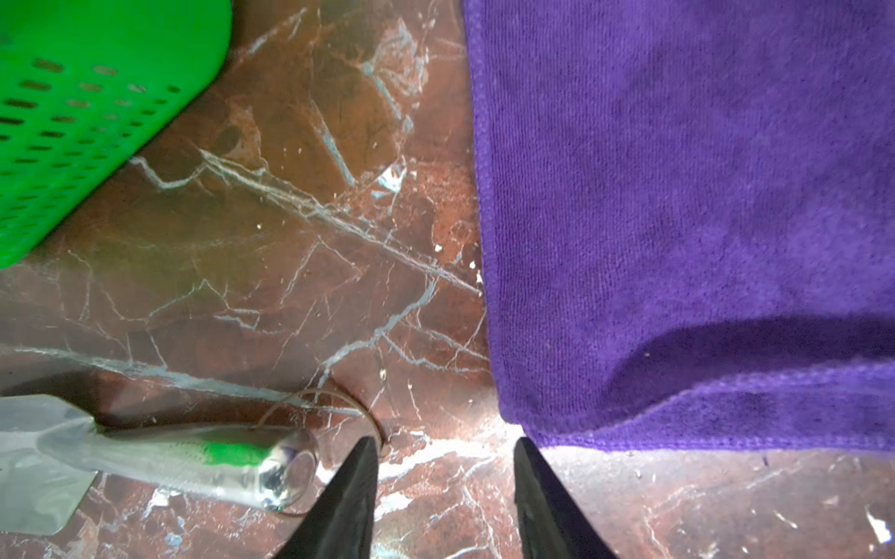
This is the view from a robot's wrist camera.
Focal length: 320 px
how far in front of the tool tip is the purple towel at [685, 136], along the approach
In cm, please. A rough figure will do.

About 6 cm.

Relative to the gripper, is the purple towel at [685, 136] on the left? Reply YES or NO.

NO

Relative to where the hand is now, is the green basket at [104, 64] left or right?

That's left.

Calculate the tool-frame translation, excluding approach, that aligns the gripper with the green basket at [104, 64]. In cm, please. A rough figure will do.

Move 11 cm left and 10 cm up.

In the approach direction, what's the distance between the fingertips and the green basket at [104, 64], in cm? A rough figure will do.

I'd say 6 cm.

